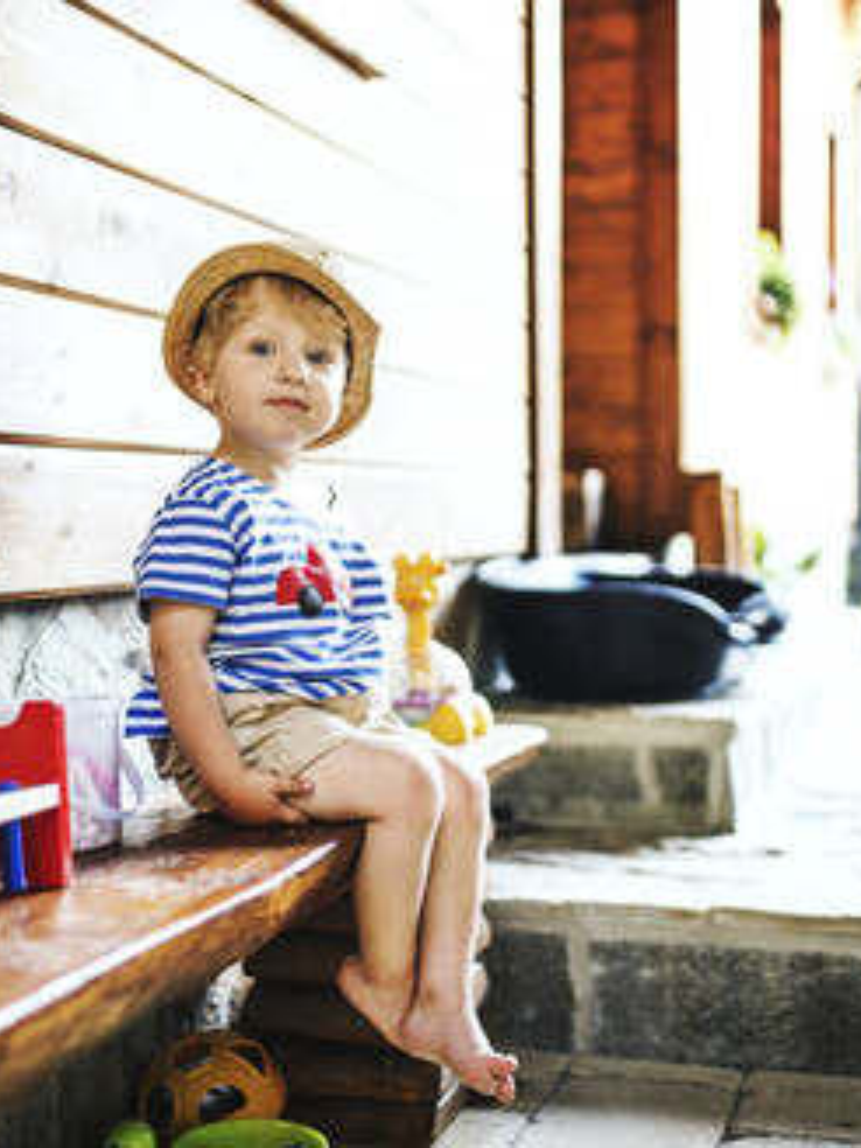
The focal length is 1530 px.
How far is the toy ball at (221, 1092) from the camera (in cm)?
237.5
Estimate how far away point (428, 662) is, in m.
3.043
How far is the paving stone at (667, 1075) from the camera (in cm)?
290.0
